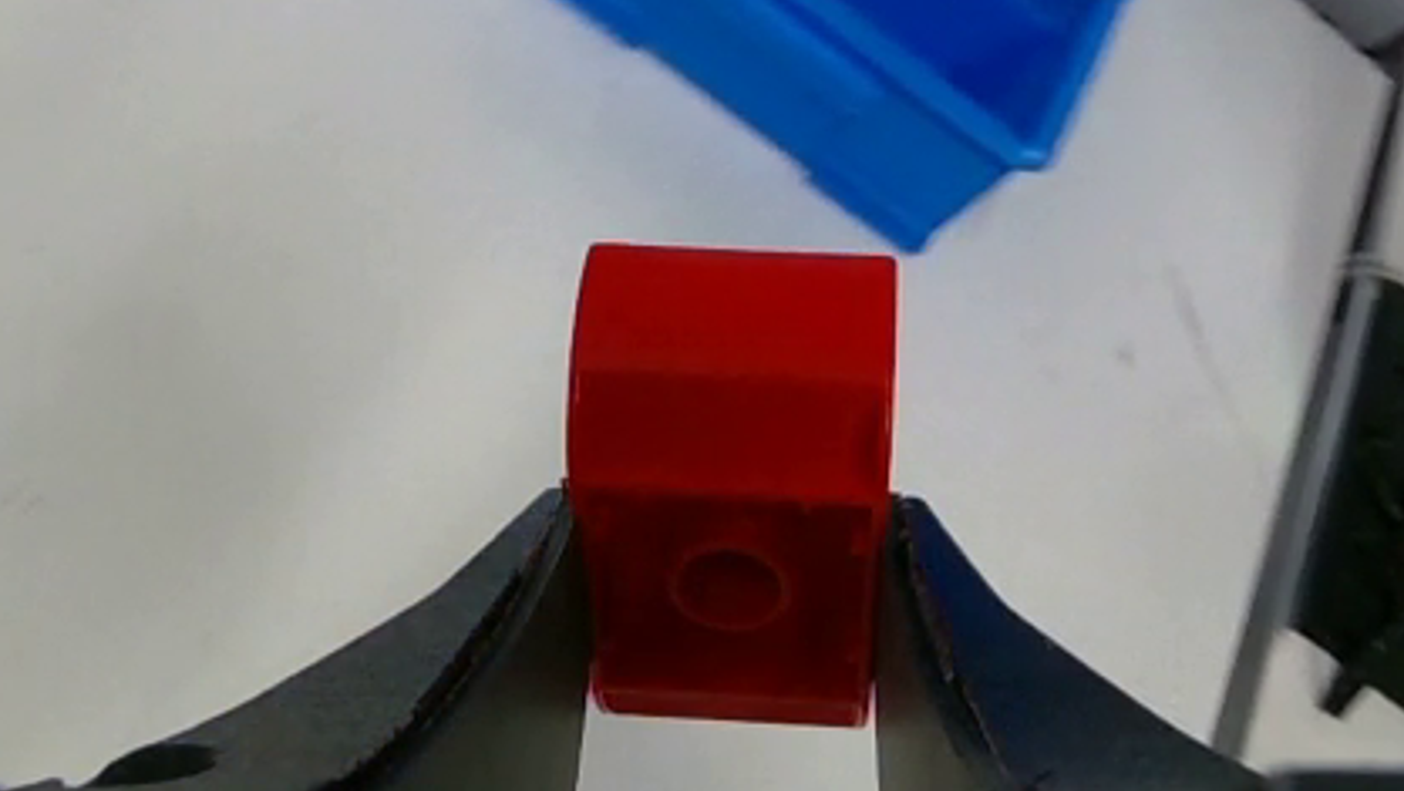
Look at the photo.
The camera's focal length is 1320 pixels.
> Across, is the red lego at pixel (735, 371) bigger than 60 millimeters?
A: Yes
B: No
B
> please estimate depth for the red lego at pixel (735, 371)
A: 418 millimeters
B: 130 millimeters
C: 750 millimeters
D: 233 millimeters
B
